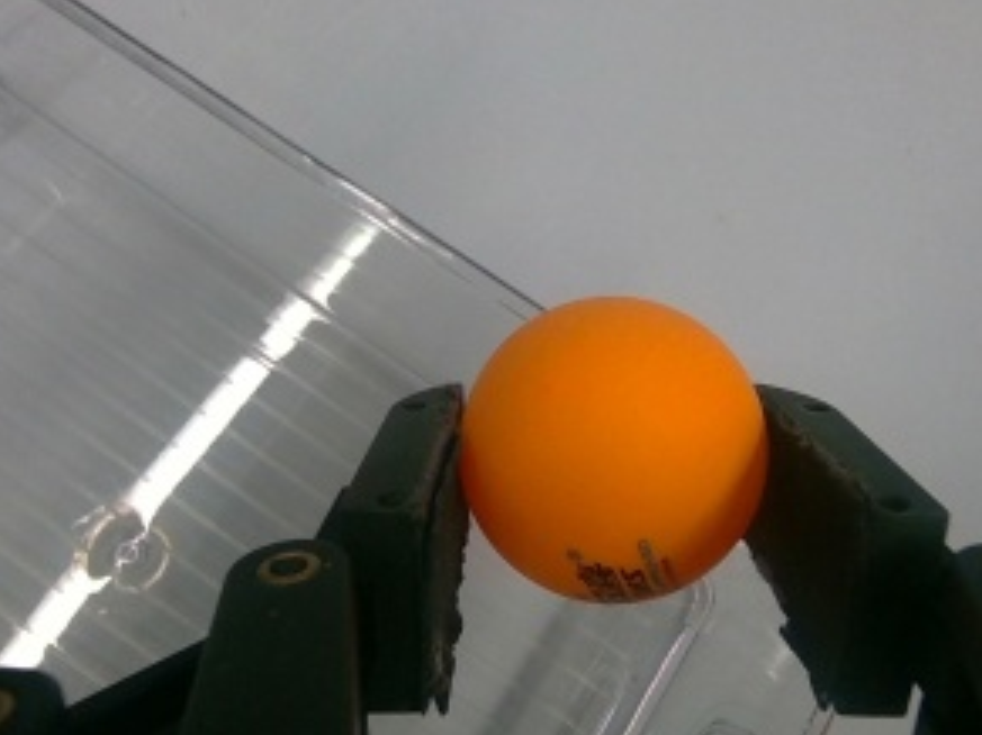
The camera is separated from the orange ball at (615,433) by 71 mm.
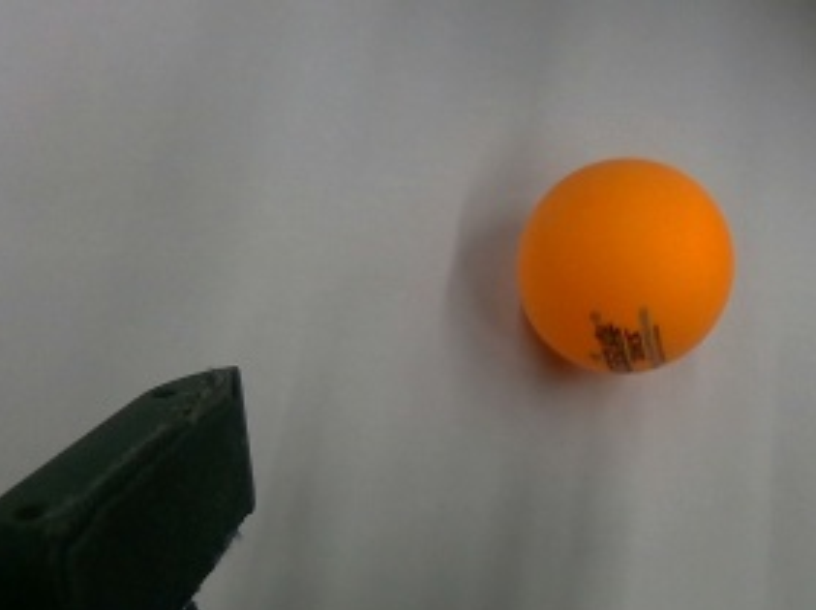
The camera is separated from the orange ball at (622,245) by 102 mm.
